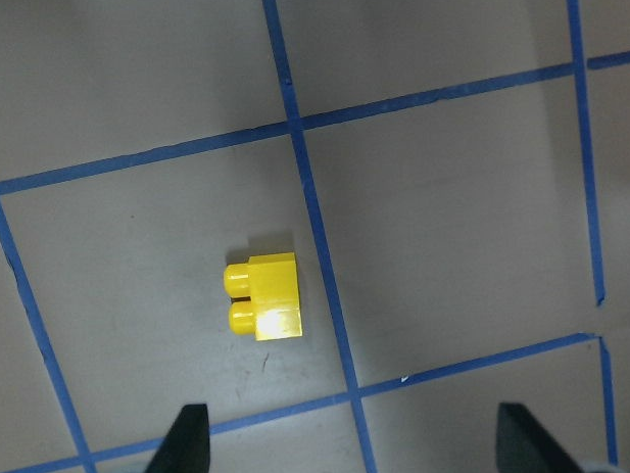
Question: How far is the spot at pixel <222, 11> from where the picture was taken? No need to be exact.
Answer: Approx. 36 centimetres.

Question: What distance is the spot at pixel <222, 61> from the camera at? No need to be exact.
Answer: Approx. 36 centimetres.

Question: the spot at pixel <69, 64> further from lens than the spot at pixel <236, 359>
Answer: No.

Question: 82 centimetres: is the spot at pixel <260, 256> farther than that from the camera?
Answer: No.

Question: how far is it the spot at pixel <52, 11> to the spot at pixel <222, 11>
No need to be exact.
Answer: Approx. 12 centimetres.

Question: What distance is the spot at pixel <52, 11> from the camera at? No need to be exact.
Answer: Approx. 35 centimetres.

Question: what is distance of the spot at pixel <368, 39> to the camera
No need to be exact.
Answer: Approx. 37 centimetres.

